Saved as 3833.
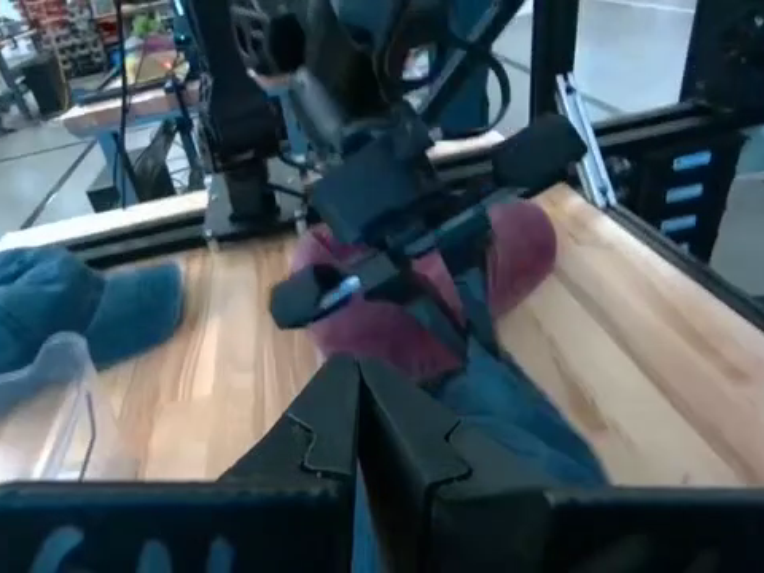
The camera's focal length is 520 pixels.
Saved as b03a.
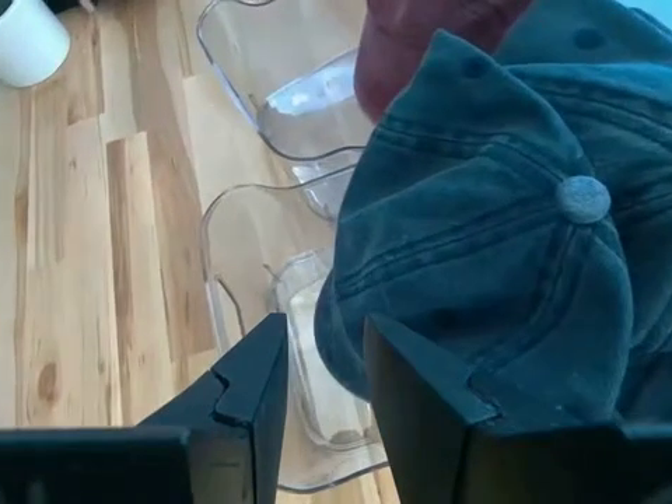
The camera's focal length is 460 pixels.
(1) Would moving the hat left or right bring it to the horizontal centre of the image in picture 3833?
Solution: Right.
